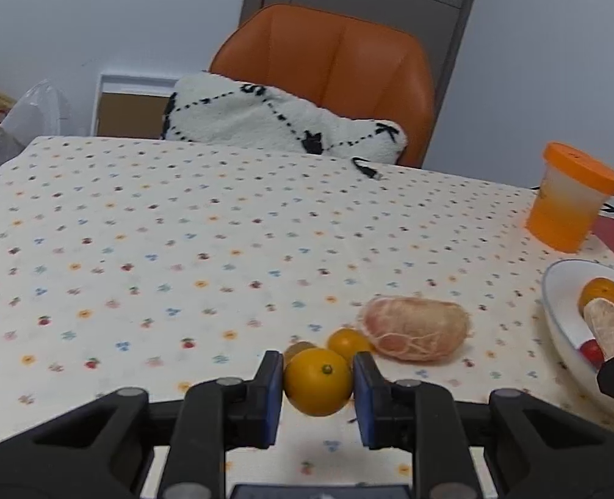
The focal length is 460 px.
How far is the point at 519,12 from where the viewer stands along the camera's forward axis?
4.249ft

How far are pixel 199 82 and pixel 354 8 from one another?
96.7 centimetres

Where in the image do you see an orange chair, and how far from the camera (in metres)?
(331, 67), 0.929 metres

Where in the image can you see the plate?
[563,310]

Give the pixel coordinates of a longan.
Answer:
(297,349)

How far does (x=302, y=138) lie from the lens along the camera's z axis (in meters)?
0.843

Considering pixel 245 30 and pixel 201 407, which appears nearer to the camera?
pixel 201 407

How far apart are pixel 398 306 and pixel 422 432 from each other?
189 millimetres

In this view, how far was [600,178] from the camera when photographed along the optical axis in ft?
1.344

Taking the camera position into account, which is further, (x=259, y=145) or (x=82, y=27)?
(x=82, y=27)

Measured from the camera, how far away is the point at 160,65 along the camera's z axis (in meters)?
1.503

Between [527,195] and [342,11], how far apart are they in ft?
4.037

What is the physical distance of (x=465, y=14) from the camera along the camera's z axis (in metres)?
1.580

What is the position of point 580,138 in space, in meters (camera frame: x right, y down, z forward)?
(0.759, -0.312, 1.080)

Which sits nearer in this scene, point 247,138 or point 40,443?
point 40,443

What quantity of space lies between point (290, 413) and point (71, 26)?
1651mm

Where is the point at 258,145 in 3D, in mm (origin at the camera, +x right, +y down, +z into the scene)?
(-90, -192, 822)

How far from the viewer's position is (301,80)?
3.045 ft

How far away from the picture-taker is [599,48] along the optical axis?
984 mm

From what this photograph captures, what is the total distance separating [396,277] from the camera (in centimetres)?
34.8
